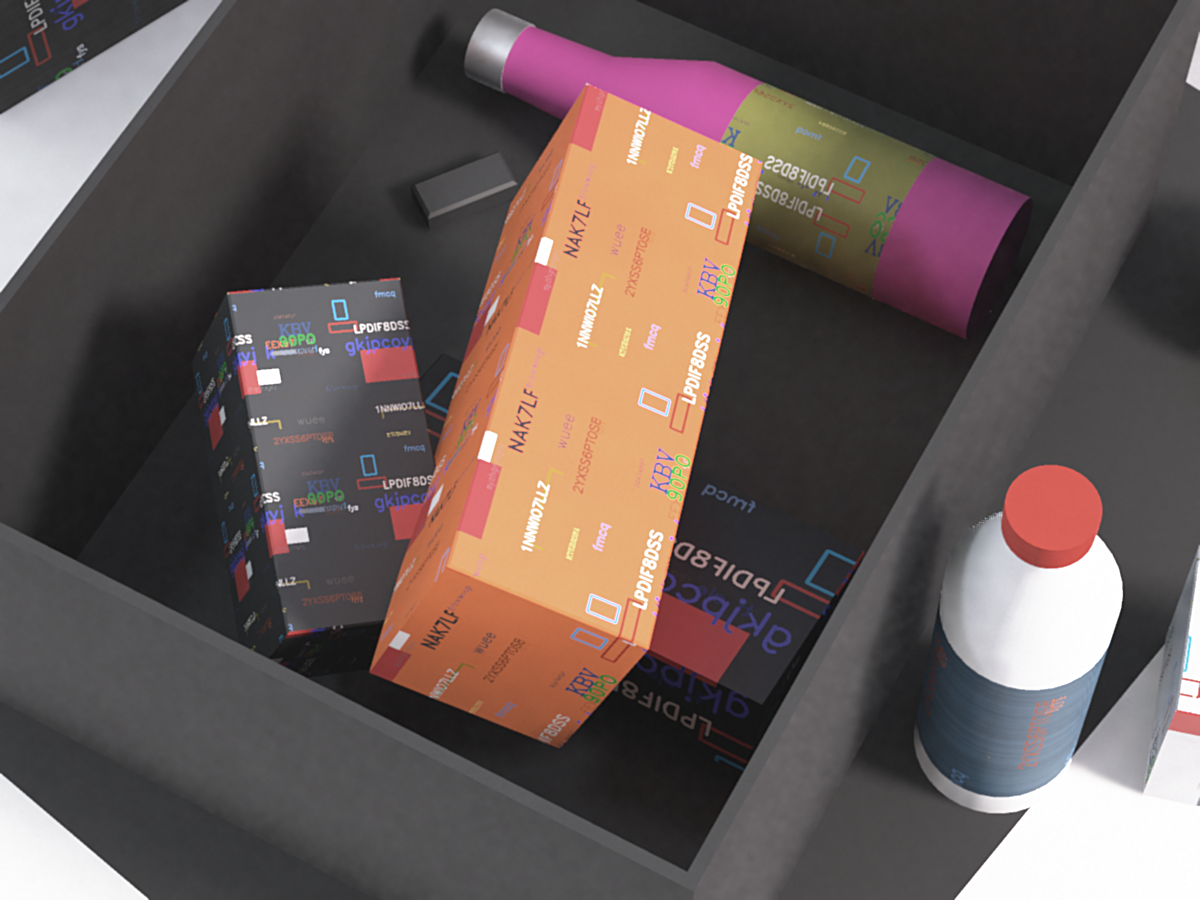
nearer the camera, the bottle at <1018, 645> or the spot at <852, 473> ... the bottle at <1018, 645>
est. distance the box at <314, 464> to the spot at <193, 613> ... 147 millimeters
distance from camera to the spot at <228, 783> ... 1004 millimeters
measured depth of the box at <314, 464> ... 958 millimeters
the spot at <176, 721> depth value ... 975 millimeters
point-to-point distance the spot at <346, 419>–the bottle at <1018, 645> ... 235 millimeters
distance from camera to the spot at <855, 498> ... 1100 millimeters
